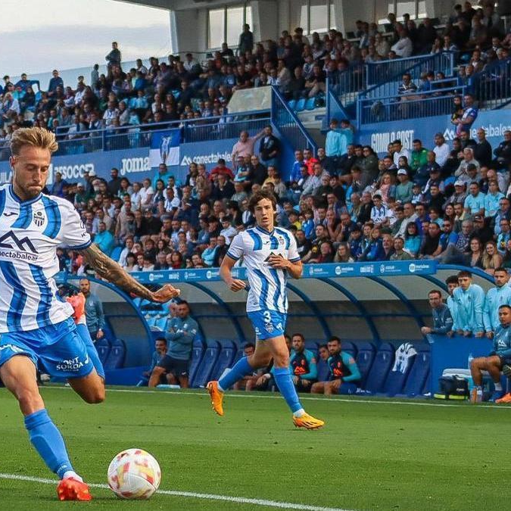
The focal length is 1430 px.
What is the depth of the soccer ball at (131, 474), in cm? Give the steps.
Opposite edges: (107, 473), (161, 473)
Real size: about 29.3 cm
Size in the image = 161 - 107 = 54 px
Distance = focal length * real size / size in the image = 1430 * 29.3 / 54 = 775.9 cm
